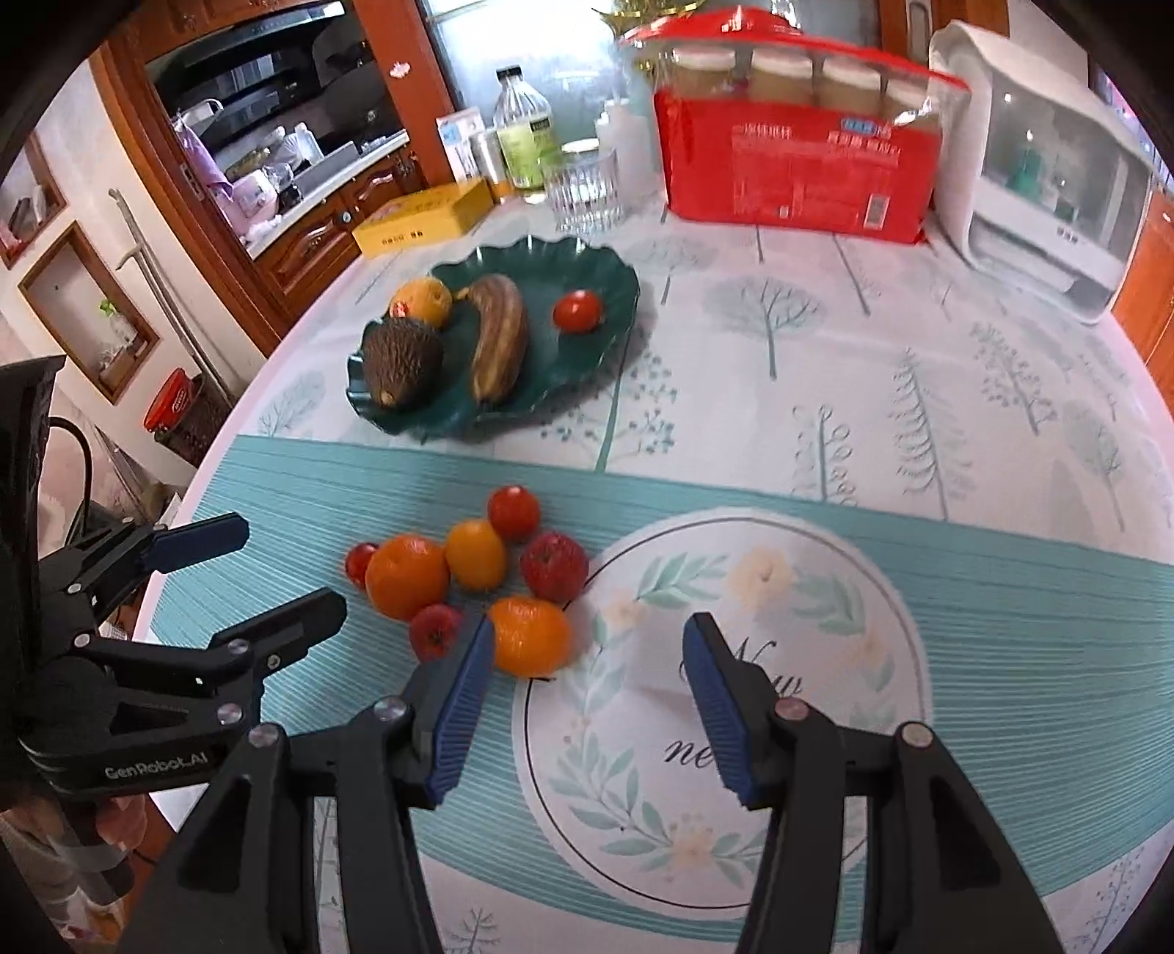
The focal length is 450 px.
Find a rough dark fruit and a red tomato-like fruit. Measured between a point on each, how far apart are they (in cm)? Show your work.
Rough dark fruit: pixel (401, 349), depth ~ 27.0 cm
Red tomato-like fruit: pixel (552, 561), depth ~ 20.5 cm
Difference across the image ~ 17.0 cm
Depth difference = 27.0 - 20.5 = 6.5 cm
Straight-line distance = sqrt(difference across the image**2 + depth difference**2) = sqrt(17.0**2 + 6.5**2) = 18.2 cm
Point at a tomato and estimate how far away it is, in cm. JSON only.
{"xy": [580, 310], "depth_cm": 29.2}
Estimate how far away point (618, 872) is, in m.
0.150
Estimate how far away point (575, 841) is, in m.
0.161
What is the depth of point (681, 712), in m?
0.184
